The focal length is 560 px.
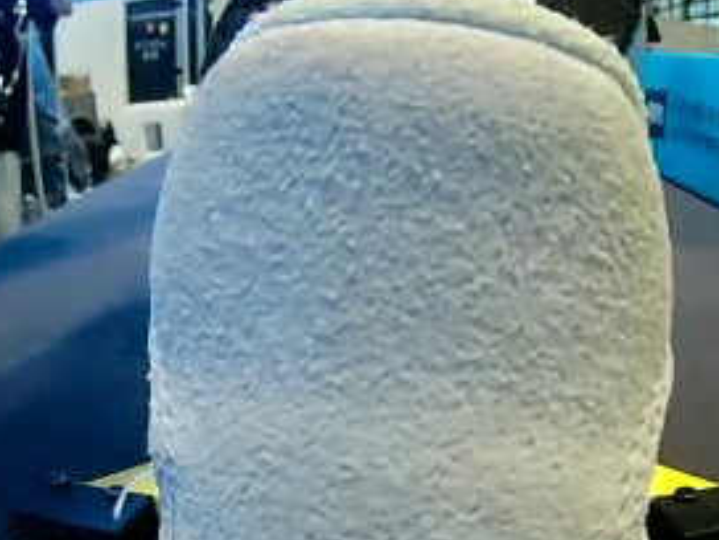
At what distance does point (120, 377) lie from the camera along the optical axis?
220mm

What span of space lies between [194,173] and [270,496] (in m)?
0.035

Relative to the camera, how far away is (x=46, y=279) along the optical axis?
0.326 metres

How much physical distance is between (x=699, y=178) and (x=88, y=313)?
52.3cm

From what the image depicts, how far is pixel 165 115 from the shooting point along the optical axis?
13.959 feet

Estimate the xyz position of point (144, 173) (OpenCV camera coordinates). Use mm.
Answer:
(-266, -116, 642)

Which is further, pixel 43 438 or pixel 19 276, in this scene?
pixel 19 276

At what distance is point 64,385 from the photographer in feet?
0.694

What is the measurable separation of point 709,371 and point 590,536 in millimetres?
195

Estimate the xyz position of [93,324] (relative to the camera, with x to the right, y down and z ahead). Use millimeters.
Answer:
(-138, 29, 266)

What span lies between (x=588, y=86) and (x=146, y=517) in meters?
0.085

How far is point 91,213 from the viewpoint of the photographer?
47.7cm

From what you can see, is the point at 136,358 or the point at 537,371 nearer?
the point at 537,371

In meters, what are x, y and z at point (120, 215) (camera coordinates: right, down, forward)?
(-0.216, -0.047, 0.467)

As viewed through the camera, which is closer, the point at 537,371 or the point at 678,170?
the point at 537,371

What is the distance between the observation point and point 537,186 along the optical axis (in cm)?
5.1

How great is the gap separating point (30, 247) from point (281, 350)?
424mm

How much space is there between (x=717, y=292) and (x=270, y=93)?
305mm

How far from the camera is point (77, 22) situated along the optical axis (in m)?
3.630

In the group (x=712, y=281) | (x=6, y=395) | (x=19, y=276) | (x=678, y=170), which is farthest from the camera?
(x=678, y=170)

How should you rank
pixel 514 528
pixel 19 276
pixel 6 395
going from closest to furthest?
1. pixel 514 528
2. pixel 6 395
3. pixel 19 276

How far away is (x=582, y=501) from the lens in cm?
4.9

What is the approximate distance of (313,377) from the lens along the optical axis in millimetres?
53
